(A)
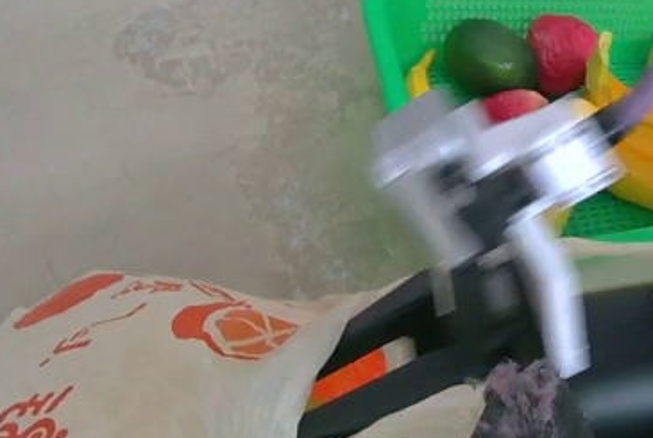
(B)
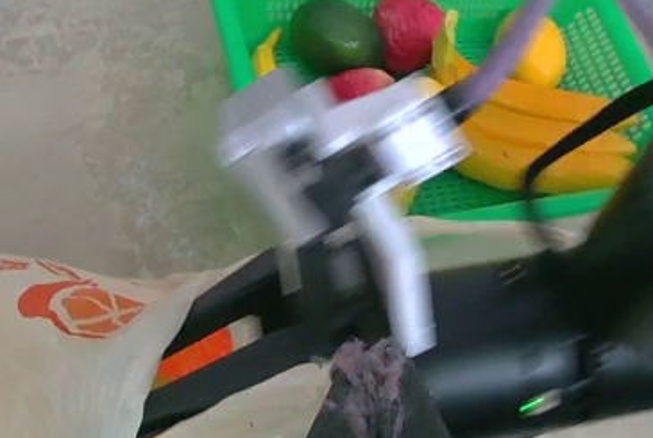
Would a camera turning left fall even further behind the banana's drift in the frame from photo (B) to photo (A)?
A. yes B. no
A
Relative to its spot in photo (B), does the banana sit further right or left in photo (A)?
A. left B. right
B
